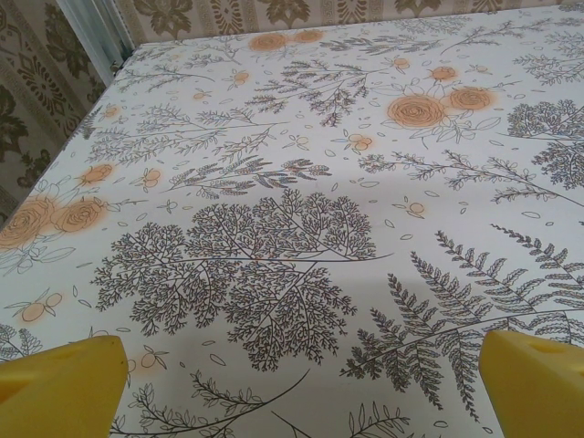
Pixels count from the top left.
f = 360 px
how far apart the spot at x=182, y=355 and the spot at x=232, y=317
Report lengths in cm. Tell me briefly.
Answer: The spot at x=182, y=355 and the spot at x=232, y=317 sit about 2.8 centimeters from each other.
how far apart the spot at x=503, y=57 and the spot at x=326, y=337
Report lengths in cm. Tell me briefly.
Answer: The spot at x=503, y=57 and the spot at x=326, y=337 sit about 27.6 centimeters from each other.
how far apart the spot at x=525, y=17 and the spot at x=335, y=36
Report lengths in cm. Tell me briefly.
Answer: The spot at x=525, y=17 and the spot at x=335, y=36 sit about 17.5 centimeters from each other.
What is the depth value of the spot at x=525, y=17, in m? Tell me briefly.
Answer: The camera sees the spot at x=525, y=17 at a depth of 0.326 meters.
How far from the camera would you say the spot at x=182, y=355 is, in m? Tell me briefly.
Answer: The spot at x=182, y=355 is at a depth of 0.164 meters.
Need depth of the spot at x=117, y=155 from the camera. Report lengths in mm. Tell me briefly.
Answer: Along the camera's viewing axis, the spot at x=117, y=155 is 269 millimeters out.
